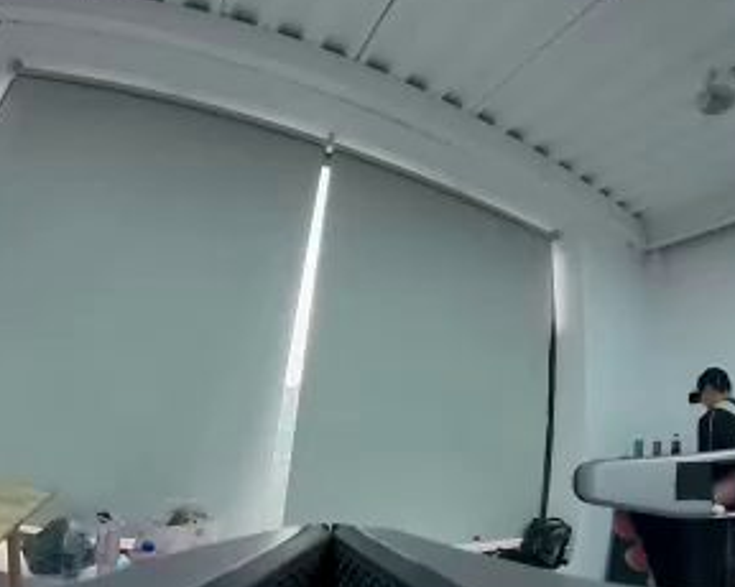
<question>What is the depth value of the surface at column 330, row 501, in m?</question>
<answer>~1.579 m</answer>
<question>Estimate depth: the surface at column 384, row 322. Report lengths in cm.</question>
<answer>~193.1 cm</answer>
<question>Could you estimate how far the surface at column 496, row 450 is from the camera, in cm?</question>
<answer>~207.1 cm</answer>
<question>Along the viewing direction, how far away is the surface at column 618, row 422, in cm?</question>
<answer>~229.4 cm</answer>
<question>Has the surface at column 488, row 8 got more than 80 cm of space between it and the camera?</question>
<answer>Yes</answer>
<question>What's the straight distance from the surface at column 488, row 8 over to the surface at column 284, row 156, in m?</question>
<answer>~1.212 m</answer>
